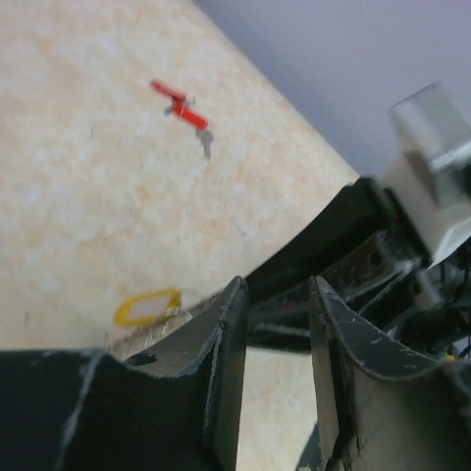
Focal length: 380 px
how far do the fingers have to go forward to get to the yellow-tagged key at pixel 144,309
Around 7.6cm
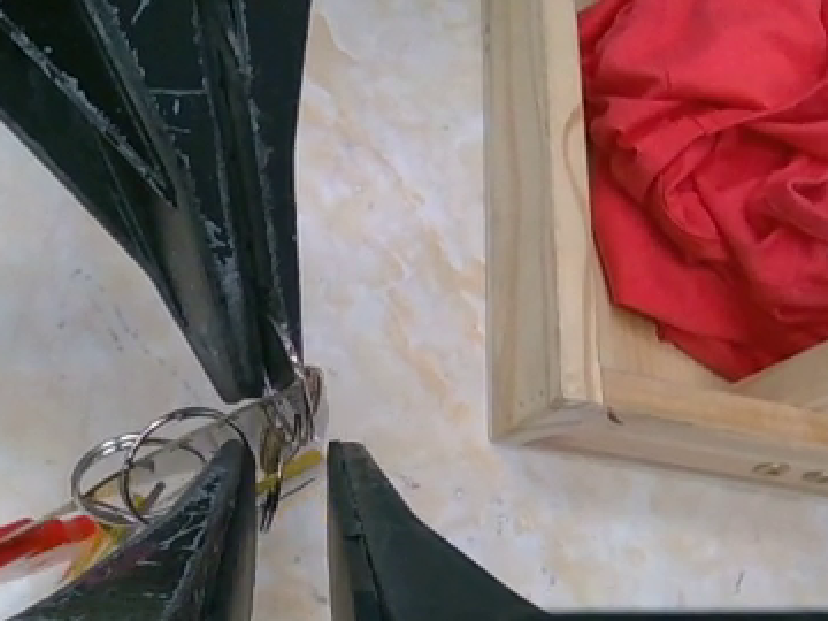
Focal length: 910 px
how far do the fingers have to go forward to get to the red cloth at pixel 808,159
Around 19.7cm
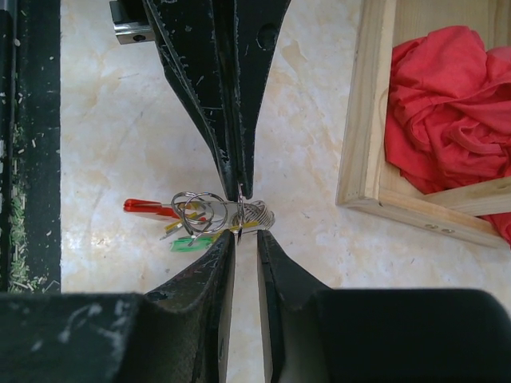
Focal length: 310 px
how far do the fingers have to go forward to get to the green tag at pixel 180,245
Around 6.7cm
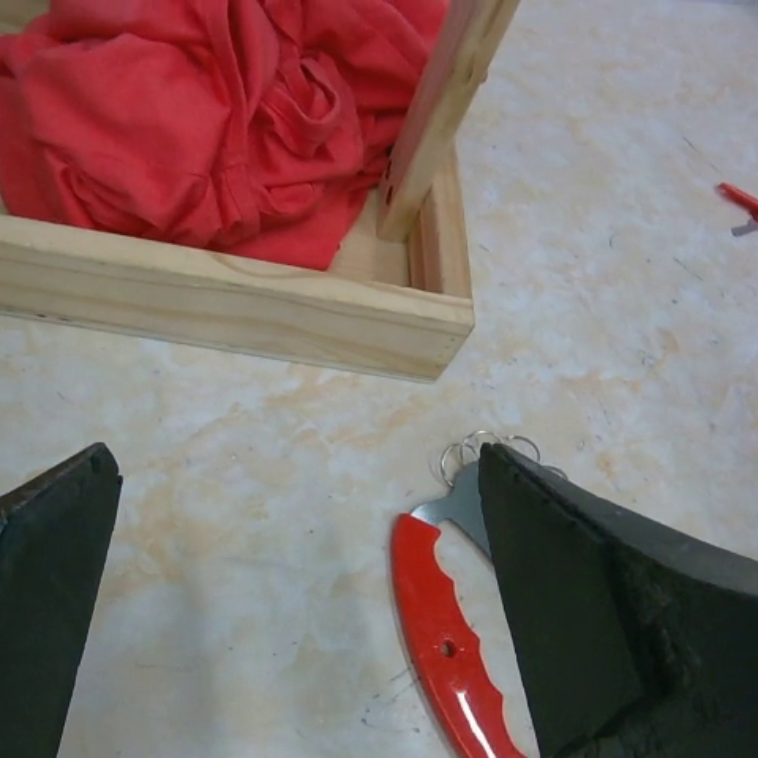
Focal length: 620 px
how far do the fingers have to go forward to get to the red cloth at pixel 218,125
Around 19.1cm
